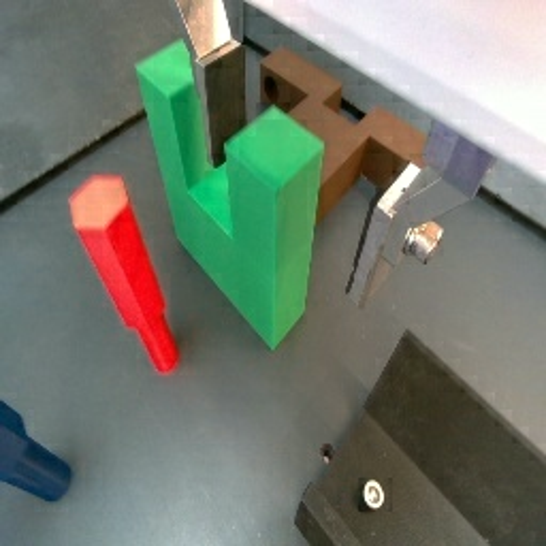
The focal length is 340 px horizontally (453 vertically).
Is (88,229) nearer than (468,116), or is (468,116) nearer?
(468,116)

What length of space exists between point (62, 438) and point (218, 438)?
0.283ft

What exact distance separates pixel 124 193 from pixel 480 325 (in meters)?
0.216

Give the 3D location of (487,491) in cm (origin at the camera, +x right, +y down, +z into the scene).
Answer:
(10.2, 7.5, 15.3)

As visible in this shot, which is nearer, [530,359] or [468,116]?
[468,116]

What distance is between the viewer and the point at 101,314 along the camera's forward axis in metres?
0.218

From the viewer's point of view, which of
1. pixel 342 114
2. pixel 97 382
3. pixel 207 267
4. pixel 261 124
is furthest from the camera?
pixel 342 114

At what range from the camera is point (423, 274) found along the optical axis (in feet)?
0.761

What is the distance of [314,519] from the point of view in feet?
0.402

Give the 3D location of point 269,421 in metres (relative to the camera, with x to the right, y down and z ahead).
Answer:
(0.002, 0.061, 0.186)

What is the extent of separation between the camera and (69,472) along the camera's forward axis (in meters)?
0.172

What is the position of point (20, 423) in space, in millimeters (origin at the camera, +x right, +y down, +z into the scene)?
(-104, 47, 139)

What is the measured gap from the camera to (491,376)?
0.197 meters

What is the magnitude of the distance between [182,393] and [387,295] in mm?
140

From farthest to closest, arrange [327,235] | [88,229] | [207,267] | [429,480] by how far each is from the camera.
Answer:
[327,235]
[207,267]
[429,480]
[88,229]

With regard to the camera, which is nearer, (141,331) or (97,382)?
(141,331)

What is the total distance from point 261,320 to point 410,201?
113 millimetres

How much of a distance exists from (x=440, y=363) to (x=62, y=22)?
0.336 m

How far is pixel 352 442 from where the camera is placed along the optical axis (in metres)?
0.175

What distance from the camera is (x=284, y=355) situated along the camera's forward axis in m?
0.205

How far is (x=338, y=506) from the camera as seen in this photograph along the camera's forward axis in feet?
0.531

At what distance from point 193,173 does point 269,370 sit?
97mm

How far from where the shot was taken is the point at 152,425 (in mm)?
186
